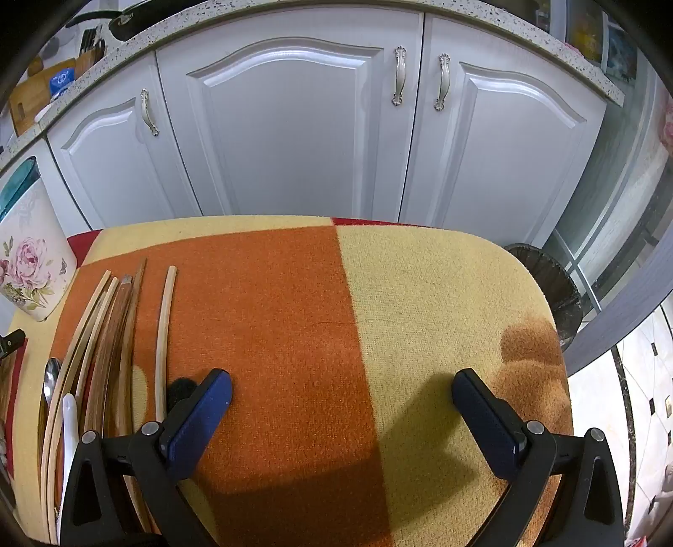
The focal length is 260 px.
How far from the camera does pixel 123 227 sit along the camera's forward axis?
0.627ft

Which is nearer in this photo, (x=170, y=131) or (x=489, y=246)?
(x=489, y=246)

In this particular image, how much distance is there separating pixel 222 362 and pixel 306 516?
8.1 centimetres

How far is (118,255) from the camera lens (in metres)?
0.166

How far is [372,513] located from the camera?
7.5 centimetres

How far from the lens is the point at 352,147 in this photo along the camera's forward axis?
401mm

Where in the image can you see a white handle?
(70, 421)

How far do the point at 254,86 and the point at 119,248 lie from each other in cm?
32.7

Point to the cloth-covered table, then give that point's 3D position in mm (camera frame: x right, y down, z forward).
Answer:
(442,295), at (57, -2, 136)

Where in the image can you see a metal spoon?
[51,379]

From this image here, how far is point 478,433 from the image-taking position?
3.03 inches

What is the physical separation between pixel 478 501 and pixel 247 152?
537 mm

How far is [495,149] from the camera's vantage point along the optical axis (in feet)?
1.199

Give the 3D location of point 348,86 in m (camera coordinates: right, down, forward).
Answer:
(0.015, -0.333, 0.305)

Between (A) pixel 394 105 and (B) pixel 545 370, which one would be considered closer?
(B) pixel 545 370

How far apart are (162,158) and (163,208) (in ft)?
0.461

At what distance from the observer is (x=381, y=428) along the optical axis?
0.318 ft

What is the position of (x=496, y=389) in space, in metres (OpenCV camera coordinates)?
(0.076, 0.044, 0.103)

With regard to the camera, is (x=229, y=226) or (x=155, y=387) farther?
(x=229, y=226)

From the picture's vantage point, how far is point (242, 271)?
0.148m
